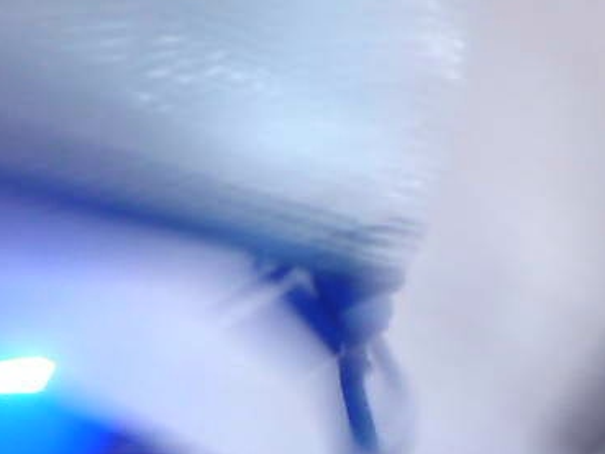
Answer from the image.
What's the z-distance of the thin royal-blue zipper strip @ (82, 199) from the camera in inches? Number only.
7.6
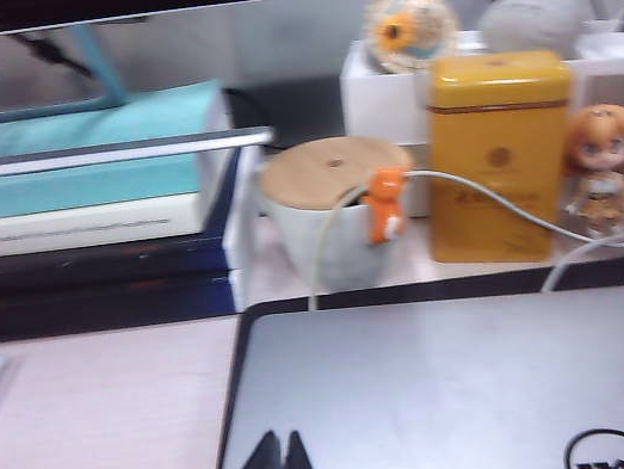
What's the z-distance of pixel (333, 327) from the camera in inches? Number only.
12.1
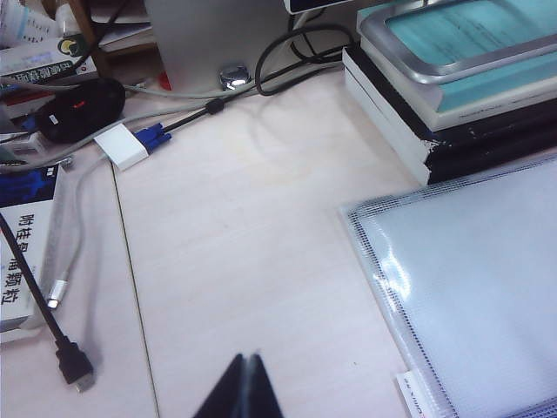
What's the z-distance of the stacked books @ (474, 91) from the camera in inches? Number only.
15.9
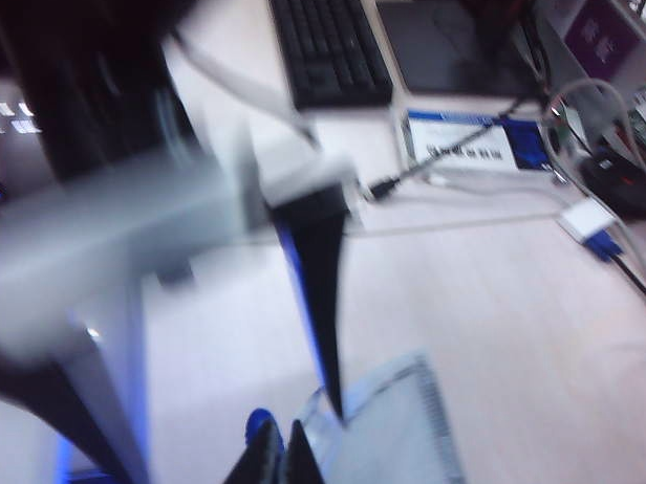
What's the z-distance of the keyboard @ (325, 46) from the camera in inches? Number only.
26.3
